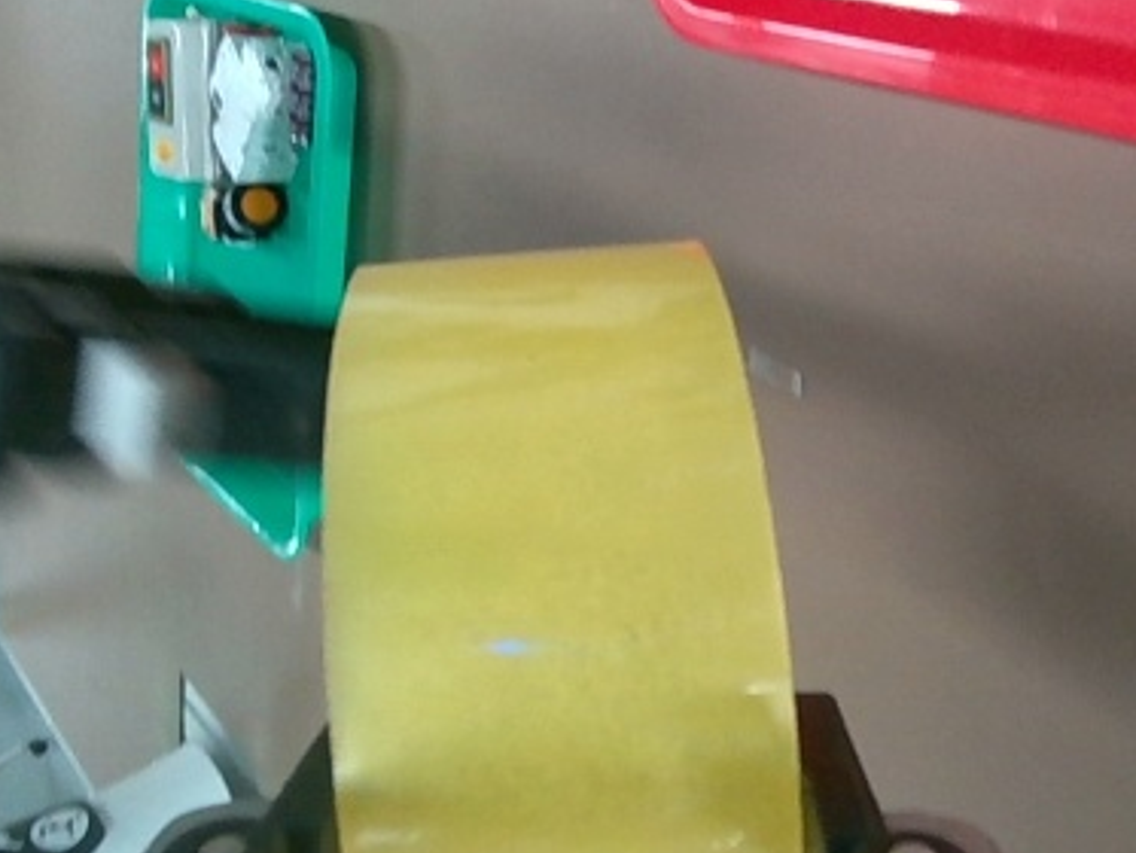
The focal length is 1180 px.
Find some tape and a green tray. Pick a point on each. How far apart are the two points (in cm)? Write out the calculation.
Tape: pixel (561, 690), depth ≈ 12.2 cm
Green tray: pixel (290, 278), depth ≈ 73.2 cm
Gap in the image plane ≈ 23.9 cm
Depth gap = 73.2 - 12.2 = 61.0 cm
Distance = sqrt(gap in the image plane^2 + depth gap^2) = sqrt(23.9^2 + 61.0^2) = 65.5 cm
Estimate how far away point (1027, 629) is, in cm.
38.8
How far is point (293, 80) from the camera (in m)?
0.663
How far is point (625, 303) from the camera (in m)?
0.144
